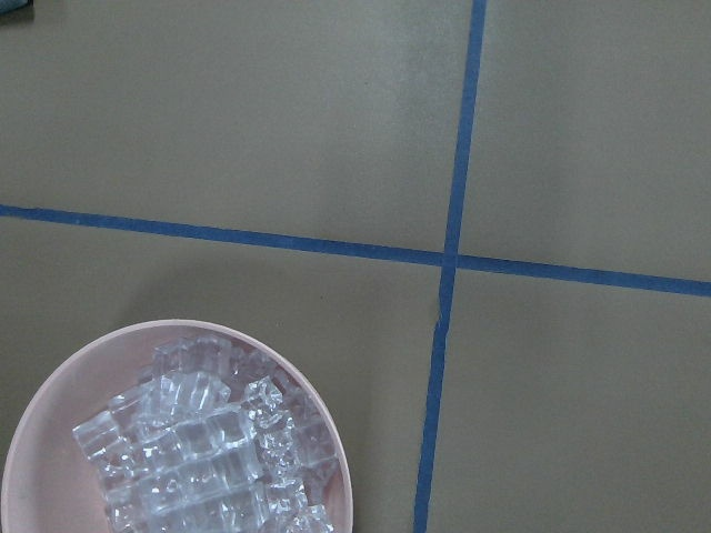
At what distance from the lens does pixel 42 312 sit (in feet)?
1.324

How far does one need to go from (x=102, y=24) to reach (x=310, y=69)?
17.9 cm

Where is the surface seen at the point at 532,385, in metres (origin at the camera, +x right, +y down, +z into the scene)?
(0.123, 0.085, 0.361)

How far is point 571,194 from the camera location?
1.208 ft

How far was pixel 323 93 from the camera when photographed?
0.393m

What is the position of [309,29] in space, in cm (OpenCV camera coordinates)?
(-3.7, -18.3, 39.9)

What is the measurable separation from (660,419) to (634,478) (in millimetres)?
44

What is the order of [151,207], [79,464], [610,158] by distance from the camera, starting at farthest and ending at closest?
[151,207] > [610,158] > [79,464]

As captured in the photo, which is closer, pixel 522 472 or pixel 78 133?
pixel 522 472

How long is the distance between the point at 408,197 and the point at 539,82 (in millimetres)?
127

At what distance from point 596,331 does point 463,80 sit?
0.205m

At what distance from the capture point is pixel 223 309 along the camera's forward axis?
388 millimetres

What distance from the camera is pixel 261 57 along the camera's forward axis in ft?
1.315

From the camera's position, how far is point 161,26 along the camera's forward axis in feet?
1.352

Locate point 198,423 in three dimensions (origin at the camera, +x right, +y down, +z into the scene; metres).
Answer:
(-0.099, 0.099, 0.320)

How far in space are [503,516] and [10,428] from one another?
1.238 ft

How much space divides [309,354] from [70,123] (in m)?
0.269

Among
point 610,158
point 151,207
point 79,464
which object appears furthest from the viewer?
point 151,207

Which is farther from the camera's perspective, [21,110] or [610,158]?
[21,110]

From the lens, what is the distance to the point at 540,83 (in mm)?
377

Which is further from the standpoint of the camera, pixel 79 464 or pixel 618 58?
pixel 618 58

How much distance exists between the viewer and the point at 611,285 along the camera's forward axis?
0.361 metres

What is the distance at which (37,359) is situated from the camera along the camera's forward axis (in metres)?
0.401
